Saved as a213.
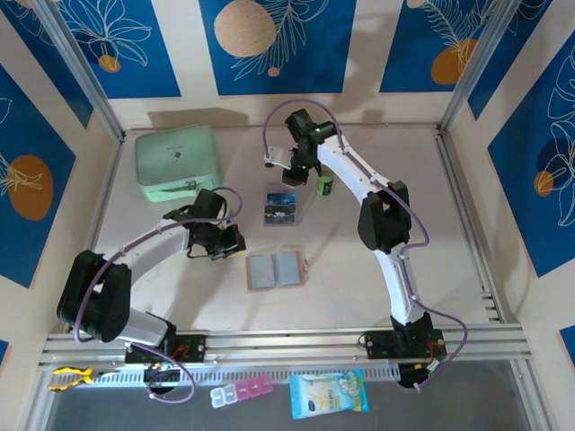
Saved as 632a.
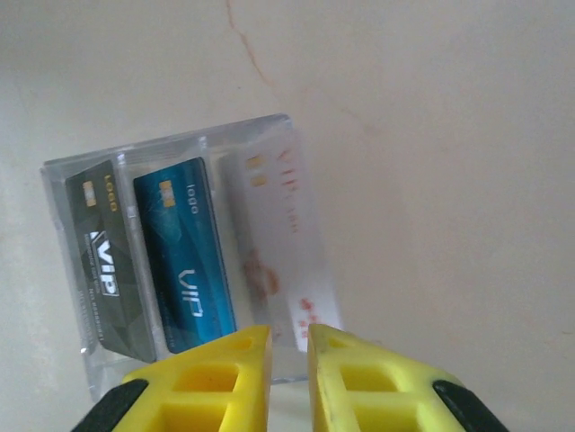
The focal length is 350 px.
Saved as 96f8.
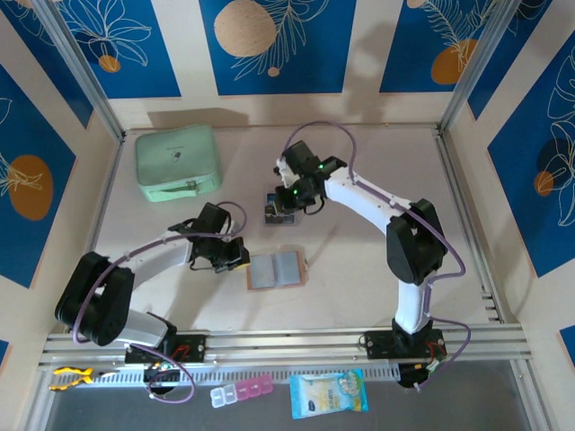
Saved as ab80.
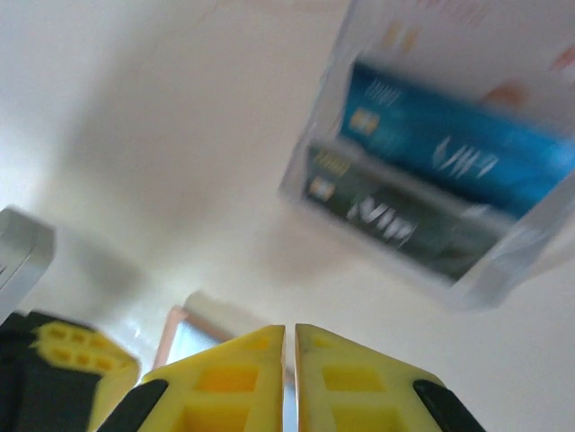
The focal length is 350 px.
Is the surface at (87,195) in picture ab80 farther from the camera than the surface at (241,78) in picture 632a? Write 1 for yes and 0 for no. 1
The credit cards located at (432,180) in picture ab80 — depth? 143 millimetres
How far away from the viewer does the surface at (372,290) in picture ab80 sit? 198 millimetres
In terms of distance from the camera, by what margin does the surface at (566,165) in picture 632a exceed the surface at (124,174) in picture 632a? 70 millimetres
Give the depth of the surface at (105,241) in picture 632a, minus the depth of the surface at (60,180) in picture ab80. -142 millimetres
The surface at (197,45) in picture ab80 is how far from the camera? 230 millimetres
